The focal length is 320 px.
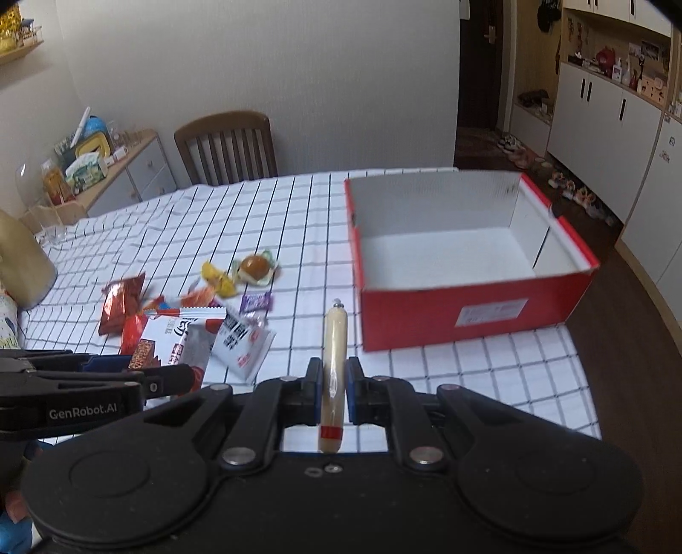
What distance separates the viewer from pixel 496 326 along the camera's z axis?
32.0 cm

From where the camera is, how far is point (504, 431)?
6.1cm

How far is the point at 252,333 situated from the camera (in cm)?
33.8

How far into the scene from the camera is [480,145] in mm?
2297

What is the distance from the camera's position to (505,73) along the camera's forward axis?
2019mm

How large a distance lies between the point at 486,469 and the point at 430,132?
1.369 metres

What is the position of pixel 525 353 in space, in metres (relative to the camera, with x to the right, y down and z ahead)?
(0.222, 0.072, 0.318)

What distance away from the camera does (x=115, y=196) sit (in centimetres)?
81.6

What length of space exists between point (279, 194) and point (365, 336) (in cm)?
38.3

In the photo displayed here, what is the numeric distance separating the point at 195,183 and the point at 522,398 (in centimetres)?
137.8

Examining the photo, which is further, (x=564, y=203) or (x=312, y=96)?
(x=564, y=203)

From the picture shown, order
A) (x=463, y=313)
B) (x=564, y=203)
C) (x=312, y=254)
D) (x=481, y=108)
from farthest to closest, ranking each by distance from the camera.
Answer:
(x=481, y=108) > (x=564, y=203) > (x=312, y=254) > (x=463, y=313)

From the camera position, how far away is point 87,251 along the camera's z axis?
22.19 inches

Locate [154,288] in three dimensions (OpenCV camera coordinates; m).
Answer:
(-0.290, -0.004, 0.454)

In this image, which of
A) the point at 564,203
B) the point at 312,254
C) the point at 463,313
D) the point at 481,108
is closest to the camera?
the point at 463,313

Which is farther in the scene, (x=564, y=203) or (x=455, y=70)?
(x=564, y=203)

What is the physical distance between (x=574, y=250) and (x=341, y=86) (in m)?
1.054

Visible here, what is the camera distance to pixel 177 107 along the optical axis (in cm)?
100.0

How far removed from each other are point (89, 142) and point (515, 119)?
119.97 inches

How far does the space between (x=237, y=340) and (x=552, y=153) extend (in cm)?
257.8

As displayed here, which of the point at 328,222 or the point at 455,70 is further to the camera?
the point at 455,70

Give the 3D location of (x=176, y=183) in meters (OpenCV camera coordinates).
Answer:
(-0.714, -0.485, 1.250)

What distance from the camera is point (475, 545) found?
0.032m
